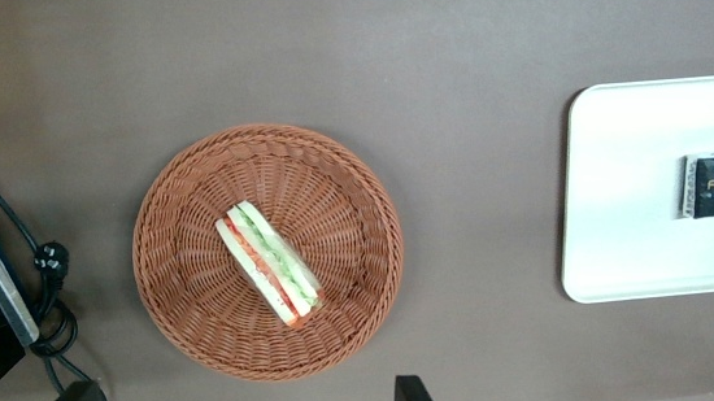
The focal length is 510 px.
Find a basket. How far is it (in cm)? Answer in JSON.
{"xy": [314, 190], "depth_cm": 57.7}
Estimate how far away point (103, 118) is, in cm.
56.0
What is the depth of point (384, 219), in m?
0.544
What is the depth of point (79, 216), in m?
0.584
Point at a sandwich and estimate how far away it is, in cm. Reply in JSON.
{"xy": [277, 270], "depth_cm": 51.2}
